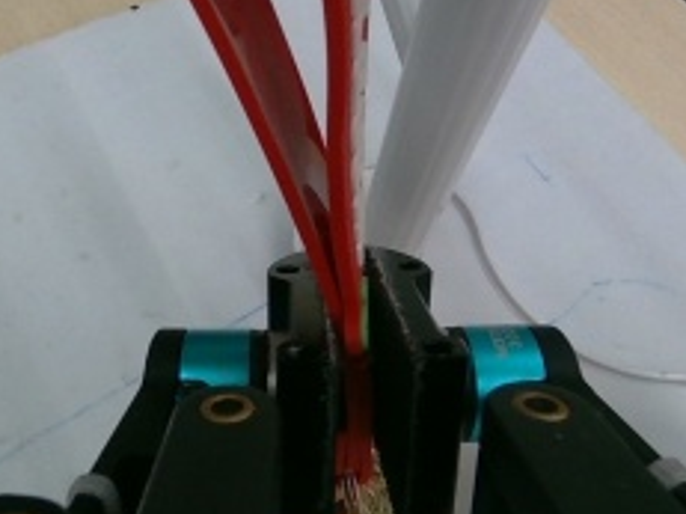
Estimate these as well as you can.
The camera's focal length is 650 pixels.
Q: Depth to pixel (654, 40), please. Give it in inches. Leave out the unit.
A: 10.4
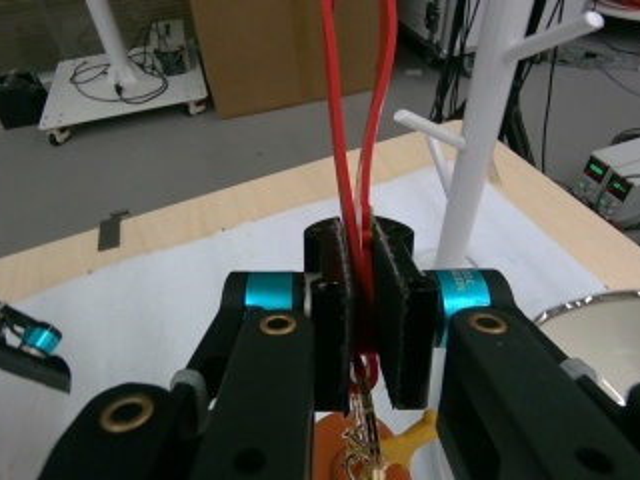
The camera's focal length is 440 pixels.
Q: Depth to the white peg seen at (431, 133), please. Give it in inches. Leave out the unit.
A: 9.2
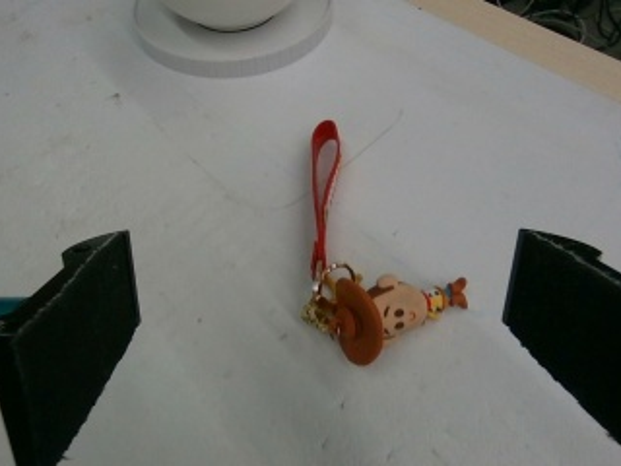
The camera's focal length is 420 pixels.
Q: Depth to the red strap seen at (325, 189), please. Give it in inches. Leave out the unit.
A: 10.3
